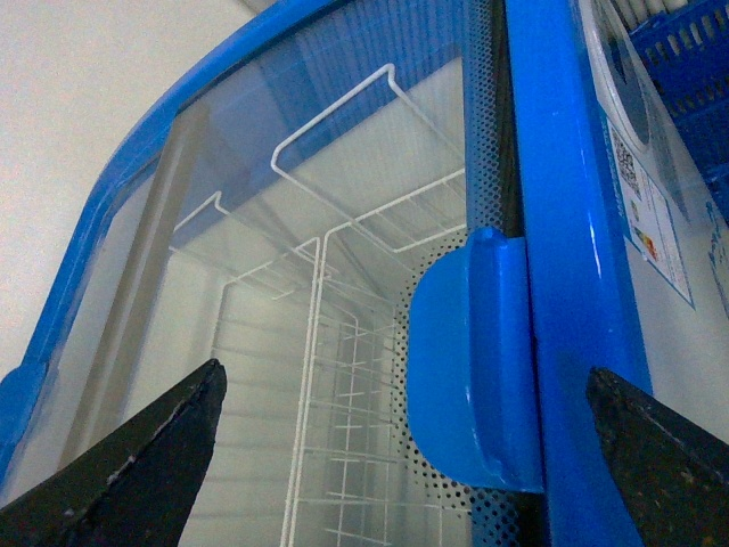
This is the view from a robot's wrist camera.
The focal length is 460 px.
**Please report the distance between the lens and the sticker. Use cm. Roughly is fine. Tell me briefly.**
About 21 cm.

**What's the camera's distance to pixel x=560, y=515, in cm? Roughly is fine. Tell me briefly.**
Close to 11 cm.

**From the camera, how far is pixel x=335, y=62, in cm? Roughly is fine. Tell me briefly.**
Maybe 32 cm.

